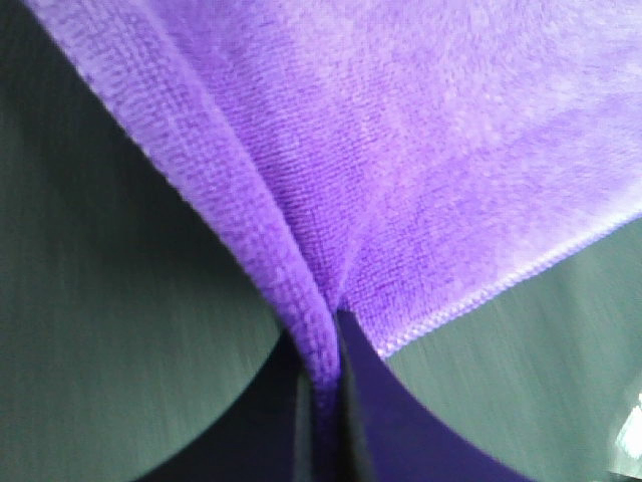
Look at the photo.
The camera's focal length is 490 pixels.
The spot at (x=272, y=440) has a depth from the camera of 6.8 cm.
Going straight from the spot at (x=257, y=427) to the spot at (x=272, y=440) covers 0.4 cm.
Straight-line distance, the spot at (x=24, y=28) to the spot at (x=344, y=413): 11.9 cm.
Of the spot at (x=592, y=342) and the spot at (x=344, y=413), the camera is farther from the spot at (x=592, y=342).
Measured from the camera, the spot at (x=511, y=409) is 21.9 cm away.
